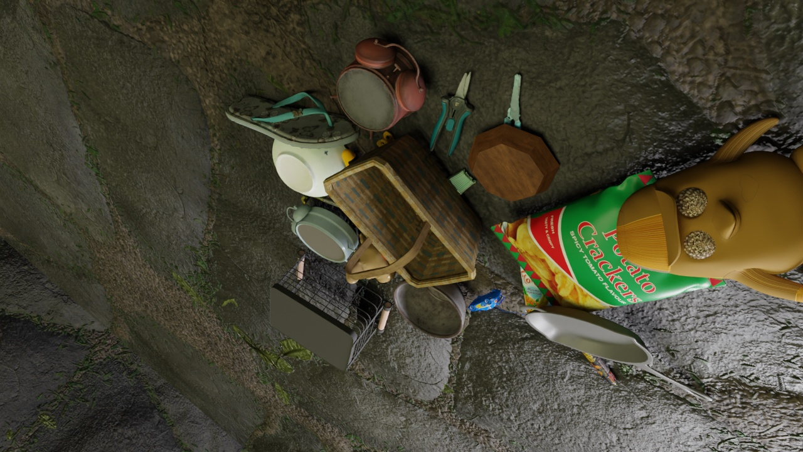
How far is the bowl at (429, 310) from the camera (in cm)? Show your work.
Opposite edges: (395, 307), (465, 307)
Real size ≈ 13.2 cm
Size in pixels = 465 - 395 = 70 px
Focal length ≈ 580 px
Depth = focal length × real size / size in pixels = 580 × 13.2 / 70 = 109.4 cm
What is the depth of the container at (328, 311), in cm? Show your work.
Opposite edges: (282, 277), (370, 338)
Real size ≈ 23.2 cm
Size in pixels = √((370 - 282)² + (338 - 277)²) = 107 px
Depth = focal length × real size / size in pixels = 580 × 23.2 / 107 = 125.8 cm
